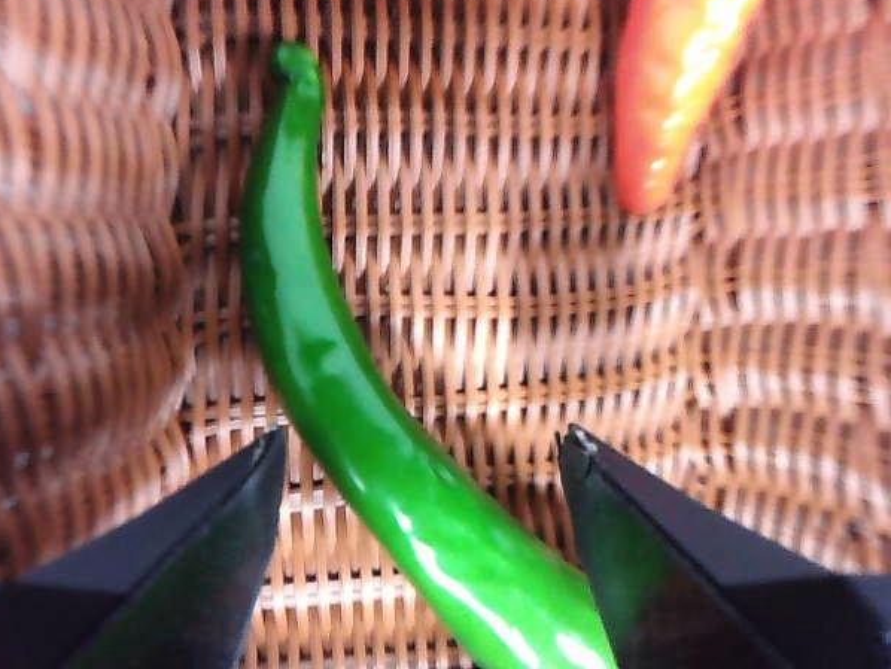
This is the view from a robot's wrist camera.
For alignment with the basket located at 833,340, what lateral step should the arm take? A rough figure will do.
0.09m right

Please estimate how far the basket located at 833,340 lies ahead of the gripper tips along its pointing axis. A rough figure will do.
0.04m

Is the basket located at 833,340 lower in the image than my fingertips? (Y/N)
N

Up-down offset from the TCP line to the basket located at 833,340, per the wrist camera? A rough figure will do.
0.01m up

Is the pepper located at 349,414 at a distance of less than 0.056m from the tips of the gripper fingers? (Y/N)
Y

